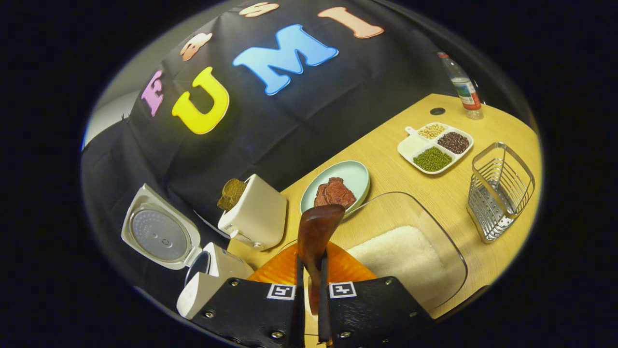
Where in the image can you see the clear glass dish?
[449, 251]

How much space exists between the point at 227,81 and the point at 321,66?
1.297 feet

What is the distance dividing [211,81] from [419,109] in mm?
886

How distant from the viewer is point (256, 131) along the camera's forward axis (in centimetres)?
61.2

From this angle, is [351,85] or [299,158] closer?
[351,85]

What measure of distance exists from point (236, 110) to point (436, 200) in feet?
2.43

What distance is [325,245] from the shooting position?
0.10 metres

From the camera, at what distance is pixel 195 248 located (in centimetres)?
32.4

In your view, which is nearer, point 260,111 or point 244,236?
point 244,236

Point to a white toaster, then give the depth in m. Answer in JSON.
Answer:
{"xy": [256, 212], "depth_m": 0.388}

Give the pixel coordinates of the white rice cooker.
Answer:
[208, 278]

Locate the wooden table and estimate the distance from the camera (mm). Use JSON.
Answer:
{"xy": [386, 159], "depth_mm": 391}

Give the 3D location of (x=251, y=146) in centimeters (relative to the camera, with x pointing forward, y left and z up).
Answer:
(65.0, 25.7, 15.3)

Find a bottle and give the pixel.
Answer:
[465,89]

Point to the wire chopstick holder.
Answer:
(502,191)

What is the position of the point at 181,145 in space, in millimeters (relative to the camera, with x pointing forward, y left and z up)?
(624, 710, 193)

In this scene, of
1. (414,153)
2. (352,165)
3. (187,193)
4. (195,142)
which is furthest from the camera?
(187,193)

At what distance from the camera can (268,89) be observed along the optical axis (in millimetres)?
507

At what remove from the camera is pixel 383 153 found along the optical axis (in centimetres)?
42.2

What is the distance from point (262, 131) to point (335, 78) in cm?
38.9

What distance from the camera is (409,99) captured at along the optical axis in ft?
1.55

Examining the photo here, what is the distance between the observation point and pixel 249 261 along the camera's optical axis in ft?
1.42

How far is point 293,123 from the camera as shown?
0.59m
